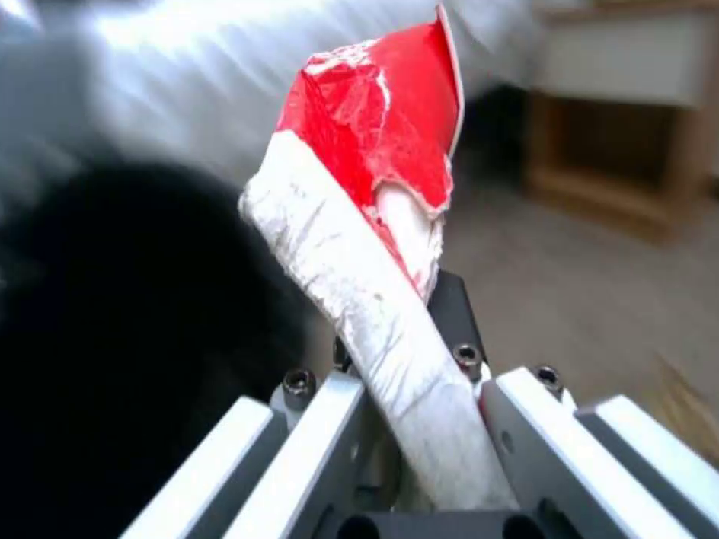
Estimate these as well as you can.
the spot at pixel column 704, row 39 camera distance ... 77.7 cm
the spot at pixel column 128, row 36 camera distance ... 56.7 cm
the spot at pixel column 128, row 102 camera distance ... 57.2 cm
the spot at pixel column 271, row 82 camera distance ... 67.7 cm
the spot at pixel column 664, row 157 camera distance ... 103.8 cm
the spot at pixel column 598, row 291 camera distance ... 84.8 cm
